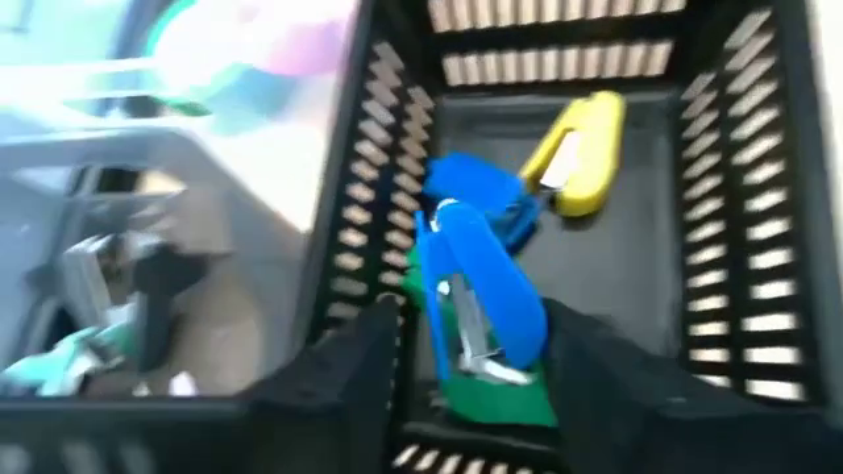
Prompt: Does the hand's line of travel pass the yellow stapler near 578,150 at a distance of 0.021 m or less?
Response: no

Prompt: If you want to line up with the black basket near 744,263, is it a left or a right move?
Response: right

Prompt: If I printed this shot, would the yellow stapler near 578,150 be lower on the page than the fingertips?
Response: no

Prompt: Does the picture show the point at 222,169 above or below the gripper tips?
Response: above

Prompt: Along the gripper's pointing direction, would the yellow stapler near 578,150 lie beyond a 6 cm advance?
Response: no

